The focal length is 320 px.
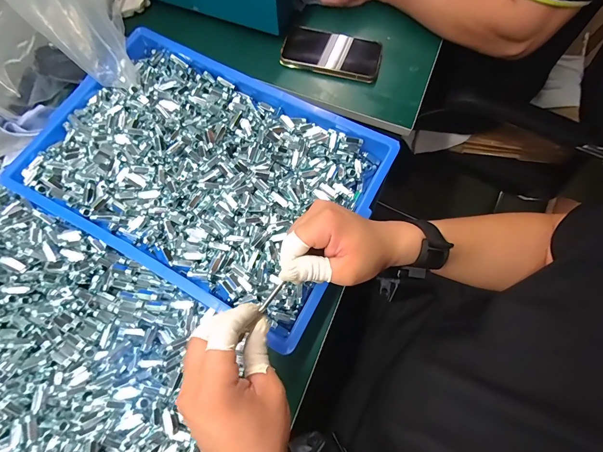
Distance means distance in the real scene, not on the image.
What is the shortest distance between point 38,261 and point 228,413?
1.044 feet

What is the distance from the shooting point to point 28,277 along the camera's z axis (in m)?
0.373

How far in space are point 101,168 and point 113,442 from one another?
30.6 cm

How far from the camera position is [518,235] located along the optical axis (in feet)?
1.185

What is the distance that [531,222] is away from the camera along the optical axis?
37.2 cm

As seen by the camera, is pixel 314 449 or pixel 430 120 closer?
pixel 314 449

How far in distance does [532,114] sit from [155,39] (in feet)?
2.283

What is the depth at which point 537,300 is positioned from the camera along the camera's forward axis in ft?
0.976

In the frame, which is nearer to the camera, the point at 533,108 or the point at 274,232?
the point at 274,232

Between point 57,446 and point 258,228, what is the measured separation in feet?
0.975

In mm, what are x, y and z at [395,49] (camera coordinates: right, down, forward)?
(151, -284, 509)

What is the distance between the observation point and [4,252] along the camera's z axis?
0.380 metres

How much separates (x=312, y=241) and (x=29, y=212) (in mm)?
362

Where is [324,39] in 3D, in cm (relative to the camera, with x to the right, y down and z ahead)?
(3.7, -30.2, 51.2)

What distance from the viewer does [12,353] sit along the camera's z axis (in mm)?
356

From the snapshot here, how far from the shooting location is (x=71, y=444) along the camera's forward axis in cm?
31.7

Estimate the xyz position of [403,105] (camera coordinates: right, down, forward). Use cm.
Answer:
(15.3, -18.1, 47.4)

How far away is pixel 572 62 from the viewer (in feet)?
2.671

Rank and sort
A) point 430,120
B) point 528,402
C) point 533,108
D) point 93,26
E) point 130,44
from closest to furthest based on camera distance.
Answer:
point 528,402 < point 93,26 < point 130,44 < point 533,108 < point 430,120

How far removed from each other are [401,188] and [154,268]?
1.043 metres

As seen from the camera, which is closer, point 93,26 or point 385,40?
point 93,26

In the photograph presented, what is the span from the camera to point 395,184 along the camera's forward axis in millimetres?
1219

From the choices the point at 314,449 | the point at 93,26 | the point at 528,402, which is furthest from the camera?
the point at 93,26
